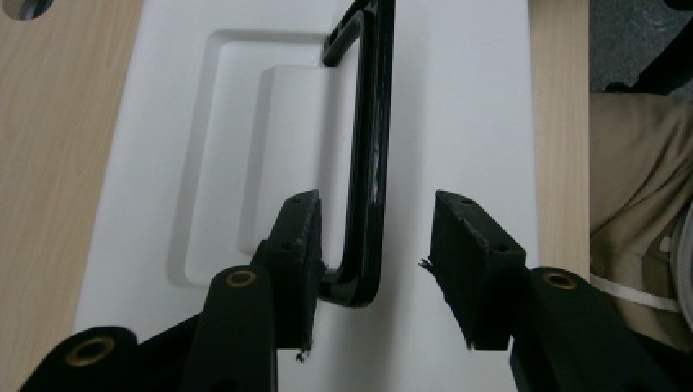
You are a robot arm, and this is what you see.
1. Say the depth of the spot at (x=675, y=337). Use centimeters.
33.8 cm
2. Pick the farther one: the spot at (x=515, y=128) or the spot at (x=111, y=48).
the spot at (x=111, y=48)
3. In this image, is the spot at (x=23, y=185) over 20 cm away from the camera?
yes
4. The spot at (x=111, y=48) to the spot at (x=23, y=185), how far in centimeters?
14.0 cm
5. Compute the depth of the spot at (x=74, y=100) in camera coordinates. Use centimeters.
30.9 cm
6. Could you estimate how far the spot at (x=69, y=298) is from the camera in centimeters?
27.6 cm
7. Could you estimate how far the spot at (x=49, y=298) is from the camera in centimeters?
27.6 cm
